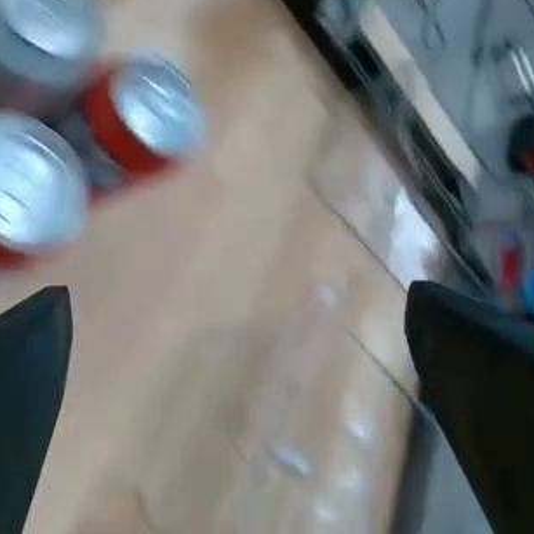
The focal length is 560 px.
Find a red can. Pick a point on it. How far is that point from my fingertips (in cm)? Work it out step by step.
Where the fingertips would meet: pixel (242, 318), depth ≈ 10.9 cm
Red can: pixel (134, 126), depth ≈ 26.0 cm
Ahead = object depth - fingertip depth = 26.0 - 10.9 = 15.1 cm
Right of the fingertips ≈ -3.5 cm
Down from the fingertips ≈ -6.3 cm
Straight-line distance = sqrt(ahead^2 + right^2 + down^2) = sqrt(15.1^2 + (-3.5)^2 + (-6.3)^2) = 16.7 cm
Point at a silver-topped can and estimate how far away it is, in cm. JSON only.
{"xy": [14, 44], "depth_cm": 23.4}
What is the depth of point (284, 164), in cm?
53.1
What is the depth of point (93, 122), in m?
0.266
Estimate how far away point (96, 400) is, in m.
0.348
